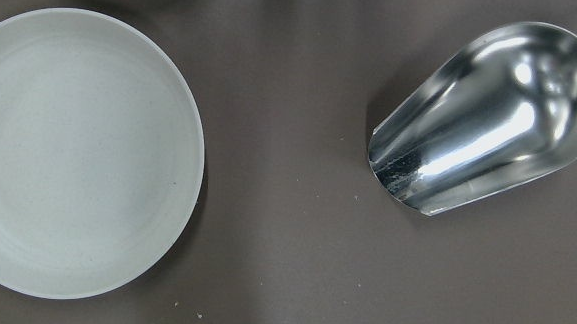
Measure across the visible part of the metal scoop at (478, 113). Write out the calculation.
Real size ≈ 9.4 cm
Edge pixels: (455, 55), (508, 188)
Apparent size = √((508 - 455)² + (188 - 55)²) = 143 px
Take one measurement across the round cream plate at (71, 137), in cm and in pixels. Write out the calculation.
Real size ≈ 20.2 cm
Edge pixels: (70, 9), (70, 297)
Apparent size = 297 - 9 = 288 px
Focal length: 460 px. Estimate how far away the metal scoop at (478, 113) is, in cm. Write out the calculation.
Distance = focal length · real size / apparent size = 460 · 9.4 / 143 = 30.2 cm
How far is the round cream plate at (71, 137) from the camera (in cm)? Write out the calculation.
Distance = focal length · real size / apparent size = 460 · 20.2 / 288 = 32.3 cm
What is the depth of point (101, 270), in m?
0.335
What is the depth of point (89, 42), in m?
0.335
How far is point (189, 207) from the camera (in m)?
0.322
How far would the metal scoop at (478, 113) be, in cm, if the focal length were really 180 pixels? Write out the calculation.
Distance = focal length · real size / apparent size = 180 · 9.4 / 143 = 11.8 cm
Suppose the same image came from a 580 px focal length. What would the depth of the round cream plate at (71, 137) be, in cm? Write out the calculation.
Distance = focal length · real size / apparent size = 580 · 20.2 / 288 = 40.7 cm
